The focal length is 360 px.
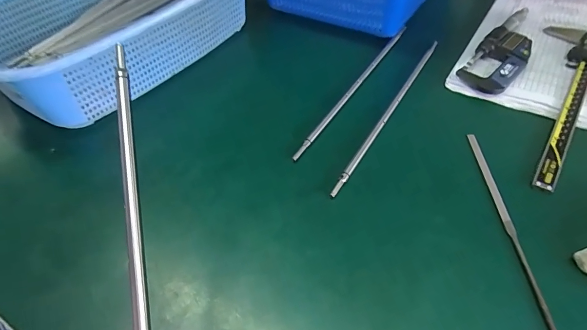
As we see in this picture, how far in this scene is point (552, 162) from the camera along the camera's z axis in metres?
0.31

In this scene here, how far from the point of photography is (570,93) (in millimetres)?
369

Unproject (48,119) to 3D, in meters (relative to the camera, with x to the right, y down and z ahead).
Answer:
(-0.253, -0.047, 0.369)

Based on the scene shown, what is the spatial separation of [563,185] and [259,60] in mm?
376

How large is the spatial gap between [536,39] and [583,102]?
116 millimetres

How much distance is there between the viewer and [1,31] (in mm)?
424

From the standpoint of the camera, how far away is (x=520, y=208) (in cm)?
29.0

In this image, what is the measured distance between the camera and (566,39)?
43.4cm

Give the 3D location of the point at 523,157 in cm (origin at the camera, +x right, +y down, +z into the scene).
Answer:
(21.0, -0.6, 32.6)

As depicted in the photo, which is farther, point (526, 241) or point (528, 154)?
point (528, 154)

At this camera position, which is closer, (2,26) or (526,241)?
(526,241)

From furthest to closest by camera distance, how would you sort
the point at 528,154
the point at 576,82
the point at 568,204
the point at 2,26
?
the point at 2,26
the point at 576,82
the point at 528,154
the point at 568,204

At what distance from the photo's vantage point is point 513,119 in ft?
1.19

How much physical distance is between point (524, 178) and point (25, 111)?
1.653 ft

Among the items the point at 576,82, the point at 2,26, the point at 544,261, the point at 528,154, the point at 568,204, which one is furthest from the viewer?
the point at 2,26

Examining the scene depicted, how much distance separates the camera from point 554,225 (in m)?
0.28

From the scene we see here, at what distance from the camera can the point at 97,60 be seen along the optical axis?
0.34 metres

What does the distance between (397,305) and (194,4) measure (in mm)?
357

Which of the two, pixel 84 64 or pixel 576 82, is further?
pixel 576 82

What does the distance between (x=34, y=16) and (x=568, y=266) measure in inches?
24.23

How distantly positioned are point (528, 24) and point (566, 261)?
32.3cm

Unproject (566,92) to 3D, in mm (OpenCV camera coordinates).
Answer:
(285, -75, 372)

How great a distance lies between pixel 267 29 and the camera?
0.52m
